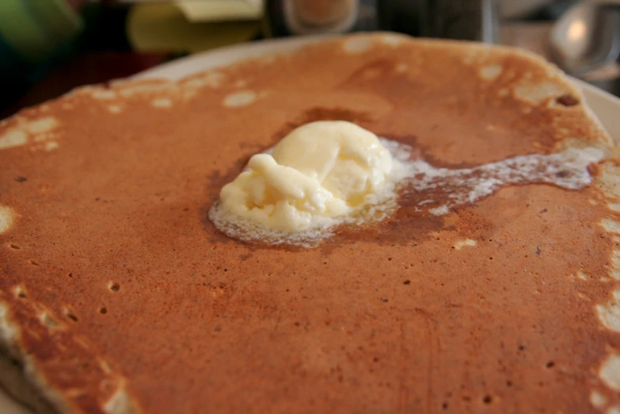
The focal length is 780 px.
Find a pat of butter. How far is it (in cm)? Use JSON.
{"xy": [310, 178], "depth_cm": 19.6}
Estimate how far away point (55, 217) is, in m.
0.202
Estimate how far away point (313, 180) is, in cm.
19.6
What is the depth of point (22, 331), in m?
0.169
